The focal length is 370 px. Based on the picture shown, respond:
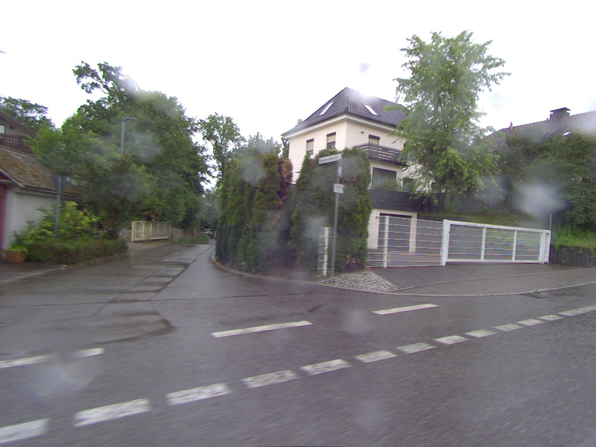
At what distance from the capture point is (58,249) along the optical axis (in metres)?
11.9

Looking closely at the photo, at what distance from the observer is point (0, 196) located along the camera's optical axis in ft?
37.9

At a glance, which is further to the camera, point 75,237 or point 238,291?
point 75,237

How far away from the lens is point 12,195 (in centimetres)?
1182

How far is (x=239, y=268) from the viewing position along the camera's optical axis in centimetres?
1075

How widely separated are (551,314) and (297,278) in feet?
17.5

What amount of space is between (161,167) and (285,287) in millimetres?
22112

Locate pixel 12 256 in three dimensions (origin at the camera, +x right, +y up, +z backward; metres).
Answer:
(-8.72, -0.98, -11.42)

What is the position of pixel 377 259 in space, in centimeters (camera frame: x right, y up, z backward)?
(227, -98, -1047)

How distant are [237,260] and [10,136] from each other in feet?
112

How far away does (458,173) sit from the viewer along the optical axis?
21308 millimetres

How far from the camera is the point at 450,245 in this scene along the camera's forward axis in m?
12.1

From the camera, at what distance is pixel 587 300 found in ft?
26.0

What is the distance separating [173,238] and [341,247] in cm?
2349

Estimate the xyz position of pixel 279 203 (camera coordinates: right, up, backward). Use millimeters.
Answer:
(-520, 545, -10469)

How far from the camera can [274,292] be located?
33.5 ft

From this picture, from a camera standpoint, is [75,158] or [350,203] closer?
[350,203]

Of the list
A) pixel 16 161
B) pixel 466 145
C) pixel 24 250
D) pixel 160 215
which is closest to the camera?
pixel 24 250

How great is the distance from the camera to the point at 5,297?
11.7 meters

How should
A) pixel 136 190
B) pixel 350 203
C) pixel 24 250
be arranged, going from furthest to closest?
pixel 136 190, pixel 24 250, pixel 350 203

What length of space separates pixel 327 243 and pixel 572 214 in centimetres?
1233

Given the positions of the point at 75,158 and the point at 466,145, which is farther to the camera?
the point at 466,145

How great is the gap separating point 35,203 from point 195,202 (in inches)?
897
